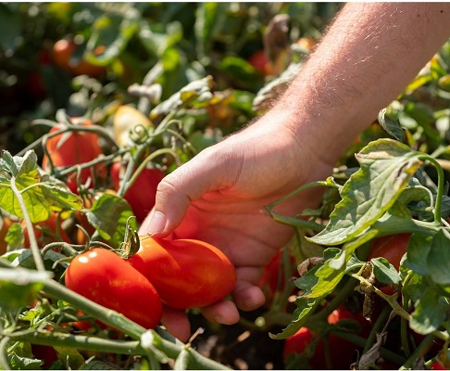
The camera sees the tomato stem @ [29, 227] at a depth of twenty-five inches.
The camera sees the green leaf @ [370, 190] at a depth of twenty-four inches.
The camera sees the red tomato @ [185, 271] at a depth of twenty-eight inches.
